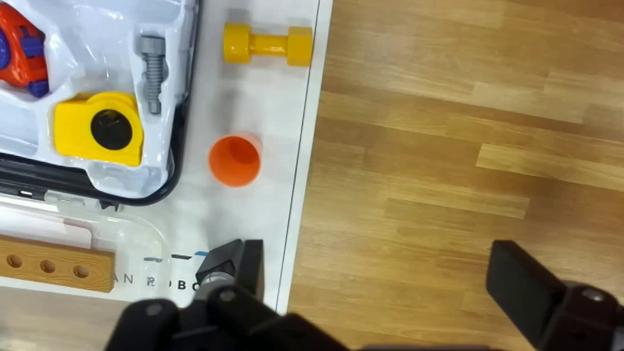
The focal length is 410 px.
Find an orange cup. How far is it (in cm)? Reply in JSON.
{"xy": [234, 156], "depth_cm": 34.8}
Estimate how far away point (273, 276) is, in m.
0.405
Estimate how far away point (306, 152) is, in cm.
36.6
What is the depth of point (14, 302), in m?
0.529
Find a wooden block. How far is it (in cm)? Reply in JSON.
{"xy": [23, 258], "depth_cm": 37.5}
